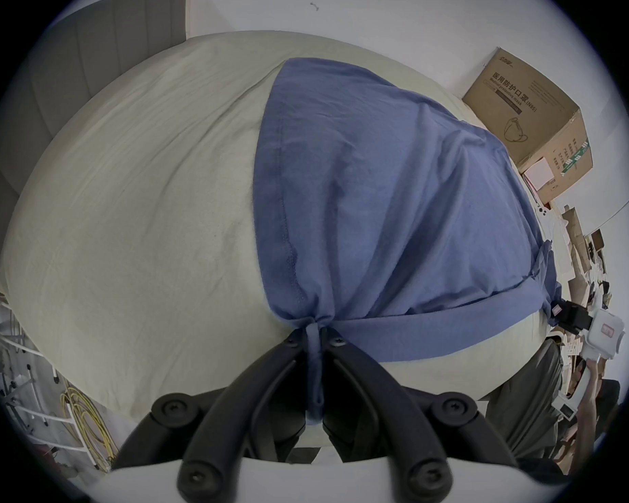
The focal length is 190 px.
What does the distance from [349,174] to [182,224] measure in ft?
0.416

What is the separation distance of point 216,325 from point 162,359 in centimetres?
4.2

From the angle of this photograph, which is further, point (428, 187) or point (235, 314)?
point (428, 187)

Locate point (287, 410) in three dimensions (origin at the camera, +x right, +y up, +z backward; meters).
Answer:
(-0.011, -0.067, -0.064)

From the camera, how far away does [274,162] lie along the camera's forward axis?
135 mm

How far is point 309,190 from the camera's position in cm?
13.2

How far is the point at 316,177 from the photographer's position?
0.137m

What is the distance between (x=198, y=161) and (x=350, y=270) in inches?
5.37

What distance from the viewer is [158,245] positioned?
0.093 metres

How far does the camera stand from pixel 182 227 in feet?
0.330

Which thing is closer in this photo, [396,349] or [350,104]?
[396,349]

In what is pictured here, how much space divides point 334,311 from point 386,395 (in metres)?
0.063

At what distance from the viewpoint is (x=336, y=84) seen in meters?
0.210

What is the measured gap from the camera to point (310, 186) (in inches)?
5.25

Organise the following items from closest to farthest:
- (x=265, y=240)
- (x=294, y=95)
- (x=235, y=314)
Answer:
(x=235, y=314) < (x=265, y=240) < (x=294, y=95)

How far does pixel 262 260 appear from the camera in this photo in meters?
0.110

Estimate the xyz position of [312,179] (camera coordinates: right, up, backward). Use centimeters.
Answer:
(-0.1, 5.3, -13.6)

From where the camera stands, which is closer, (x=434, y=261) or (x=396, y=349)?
(x=396, y=349)

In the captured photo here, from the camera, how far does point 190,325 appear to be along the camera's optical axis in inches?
3.37

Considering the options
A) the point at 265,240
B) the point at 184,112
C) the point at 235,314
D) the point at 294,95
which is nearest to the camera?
the point at 235,314

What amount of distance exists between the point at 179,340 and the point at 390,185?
0.188m

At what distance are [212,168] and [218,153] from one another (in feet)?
0.054

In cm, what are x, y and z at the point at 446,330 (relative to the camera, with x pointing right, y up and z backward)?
(10.1, -6.1, -11.8)
